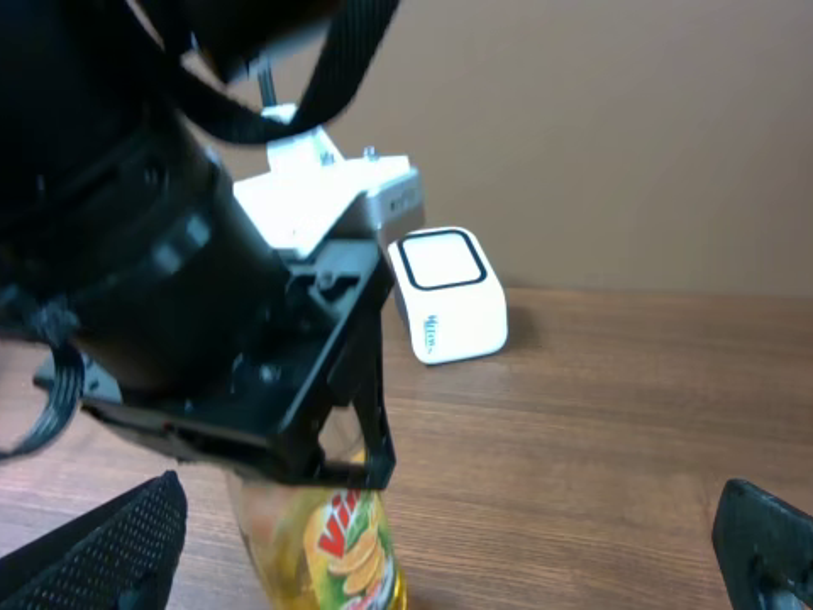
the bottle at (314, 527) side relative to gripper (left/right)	Left.
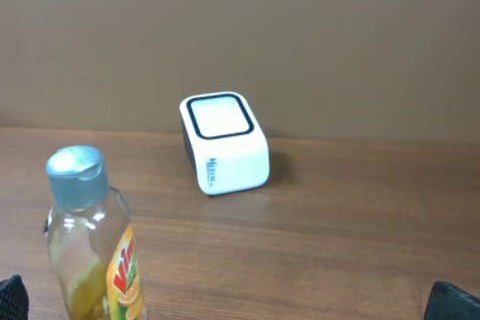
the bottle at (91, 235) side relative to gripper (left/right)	Left.
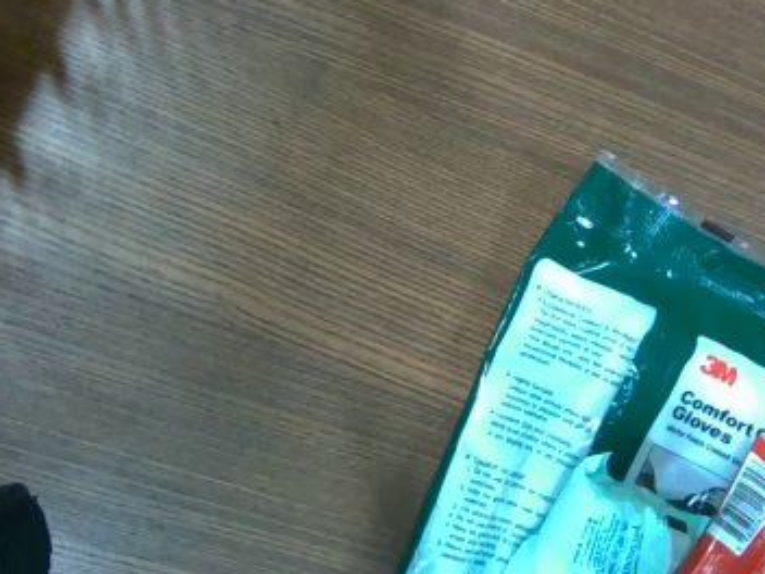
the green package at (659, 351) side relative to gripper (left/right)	Right.
